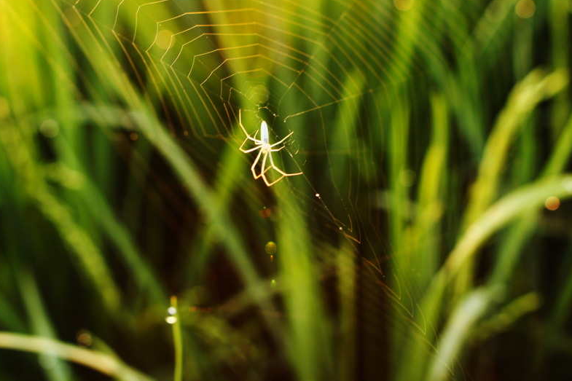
(1) Give an estimate of the overall length of the spider at (264,152).
Solution: 29 mm
(2) How wide does the hand have to open to take the spider at (264,152)?
Solution: 18 mm
